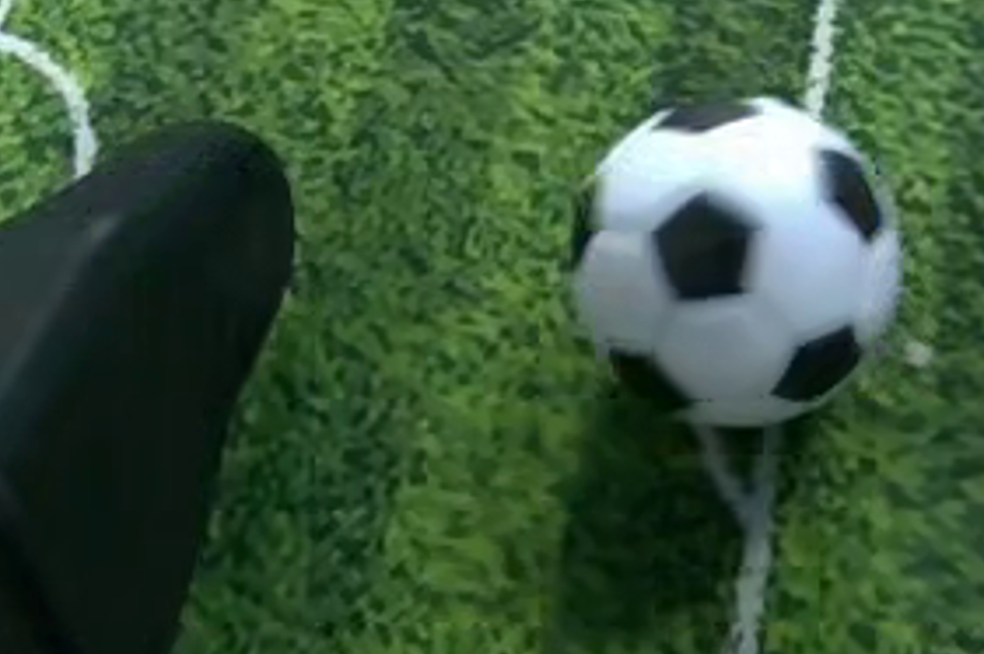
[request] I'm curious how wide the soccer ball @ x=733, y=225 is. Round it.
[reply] Looks like 2 cm.
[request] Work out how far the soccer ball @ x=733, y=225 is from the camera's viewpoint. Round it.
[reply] 9 cm or so.
